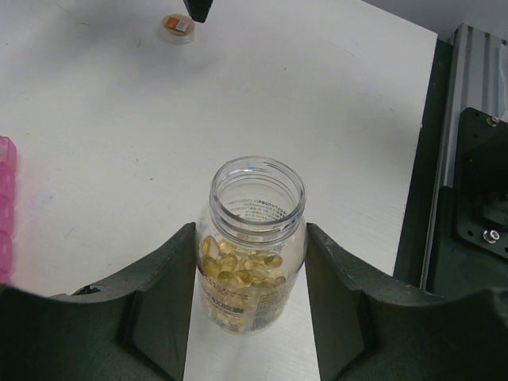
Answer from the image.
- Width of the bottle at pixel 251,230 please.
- 1.9 inches, roughly.
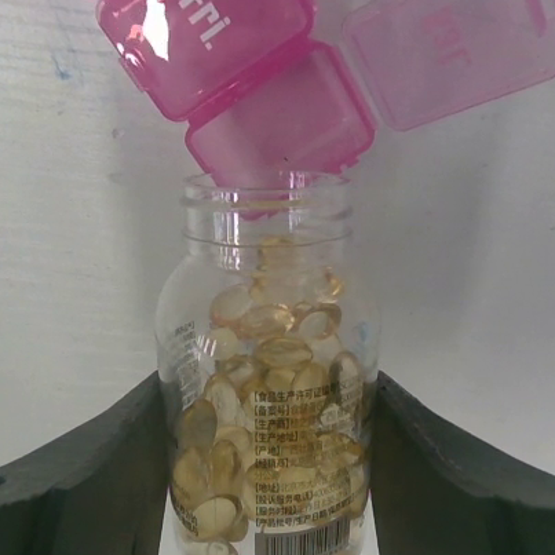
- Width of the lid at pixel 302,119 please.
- 0.9 inches, roughly.
